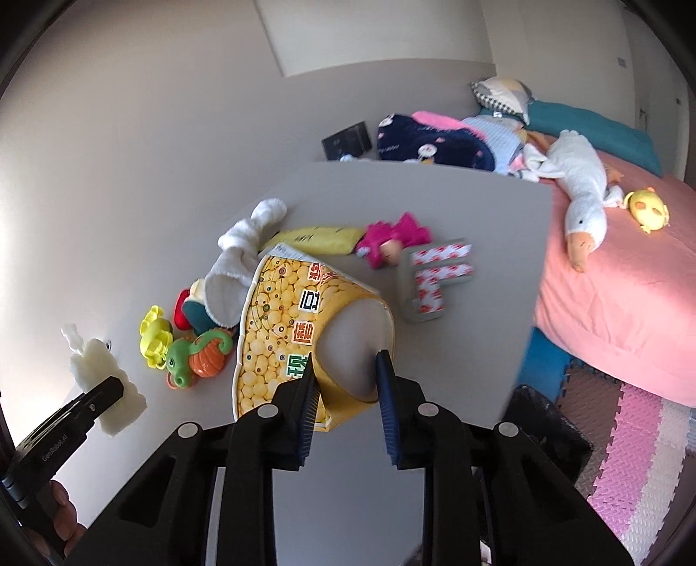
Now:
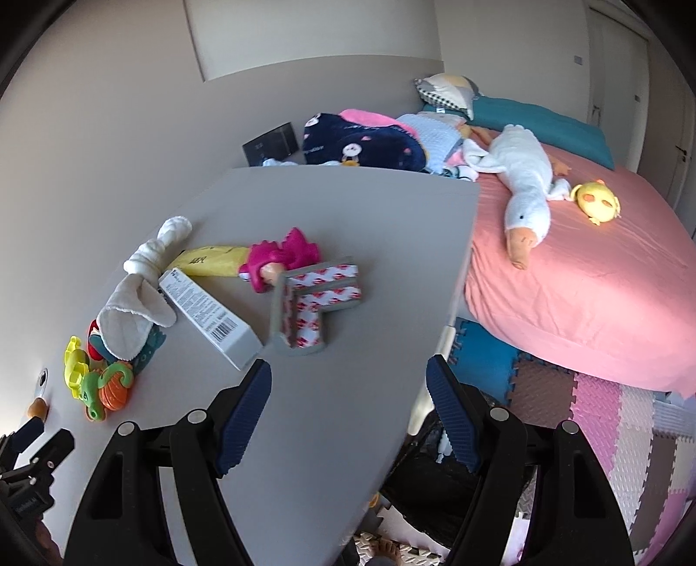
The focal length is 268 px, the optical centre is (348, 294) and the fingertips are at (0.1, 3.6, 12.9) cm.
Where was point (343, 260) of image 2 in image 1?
[455, 241]
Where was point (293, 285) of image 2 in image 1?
[413, 261]
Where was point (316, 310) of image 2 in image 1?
[435, 283]
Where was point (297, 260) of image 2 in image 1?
[413, 239]
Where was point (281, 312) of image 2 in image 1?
[409, 281]
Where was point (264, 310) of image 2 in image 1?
[381, 284]
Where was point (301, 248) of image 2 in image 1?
[414, 230]
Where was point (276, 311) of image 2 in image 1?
[404, 281]
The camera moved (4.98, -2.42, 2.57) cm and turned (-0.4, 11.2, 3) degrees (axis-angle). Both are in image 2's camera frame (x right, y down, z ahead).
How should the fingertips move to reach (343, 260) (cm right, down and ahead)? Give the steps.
Match in image 1: (455, 241)
Lens distortion: too large to triangulate
Depth ≈ 19.4 cm
Right of the camera = (x − centre x) × depth ÷ focal length = (343 − 348) × 19.4 ÷ 268 = -0.4 cm
Down from the camera = (y − centre y) × depth ÷ focal length = (260 − 294) × 19.4 ÷ 268 = -2.5 cm
Offset = (right, down, depth) − fingertips = (-0.4, -2.5, 19.4) − (0.1, 3.6, 12.9) = (-0.5, -6.1, 6.5) cm
Is that point where the fingertips would close? no
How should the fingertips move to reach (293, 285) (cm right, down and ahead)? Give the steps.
Match in image 1: (413, 261)
Lens distortion: small
Without the rotation = (413, 261) rotated by (0.4, -11.2, -3) degrees = (358, 258)
Shift in x = 358 − 293 = 65 px
Pixels from centre = 358 − 348 = 10 px
Depth = (focal length × move right − pixels from centre × move ahead) ÷ shift = (268 × 4.98 − 10 × 2.57) ÷ 65 = (1334.64 − 25.7) ÷ 65 = 1308.94 ÷ 65 = 20.1 cm
Right of the camera = (x − centre x) × depth ÷ focal length = (293 − 348) × 20.1 ÷ 268 = -4.1 cm
Down from the camera = (y − centre y) × depth ÷ focal length = (285 − 294) × 20.1 ÷ 268 = -0.7 cm
Offset = (right, down, depth) − fingertips = (-4.1, -0.7, 20.1) − (0.1, 3.6, 12.9) = (-4.2, -4.3, 7.2) cm
Is that point where the fingertips would close? no
